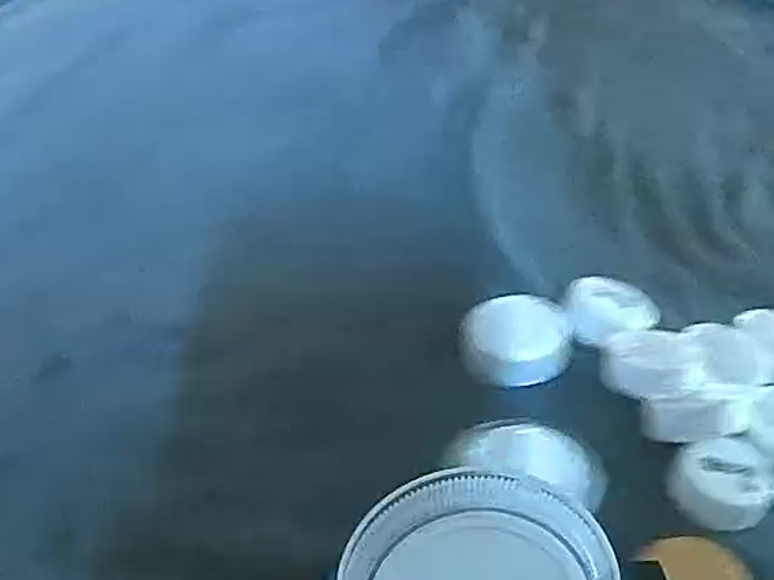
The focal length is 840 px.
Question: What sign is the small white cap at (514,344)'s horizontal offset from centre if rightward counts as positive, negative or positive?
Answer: positive

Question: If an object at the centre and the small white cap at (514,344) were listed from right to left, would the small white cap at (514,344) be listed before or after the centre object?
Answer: before

